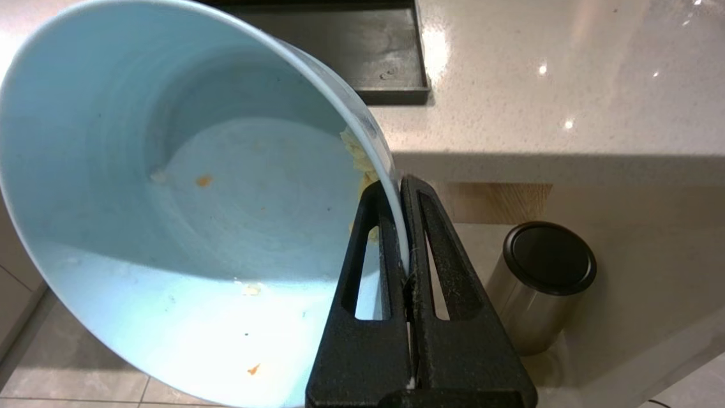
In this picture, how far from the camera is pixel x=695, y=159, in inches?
That's 14.5 in.

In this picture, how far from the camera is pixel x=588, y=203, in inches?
That's 39.2 in.

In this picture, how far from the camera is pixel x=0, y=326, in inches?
That's 40.9 in.

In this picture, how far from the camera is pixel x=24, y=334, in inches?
That's 45.5 in.

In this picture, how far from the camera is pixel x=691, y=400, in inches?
That's 39.3 in.

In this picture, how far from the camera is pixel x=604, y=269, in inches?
That's 36.2 in.

